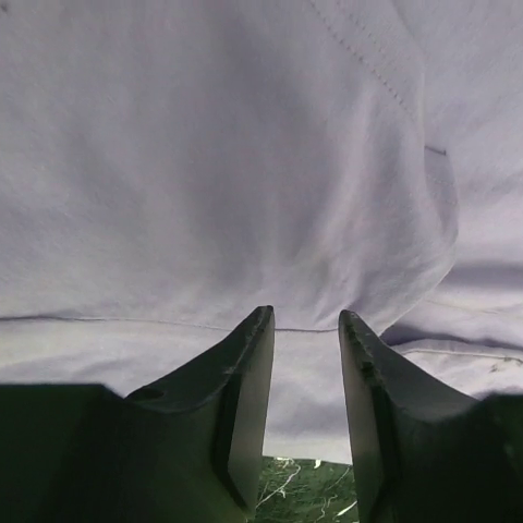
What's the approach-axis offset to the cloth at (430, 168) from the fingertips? ~2.0 inches
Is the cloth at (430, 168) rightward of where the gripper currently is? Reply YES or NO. YES
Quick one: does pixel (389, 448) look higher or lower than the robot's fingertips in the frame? lower
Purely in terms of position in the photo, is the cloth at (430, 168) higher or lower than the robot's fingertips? higher
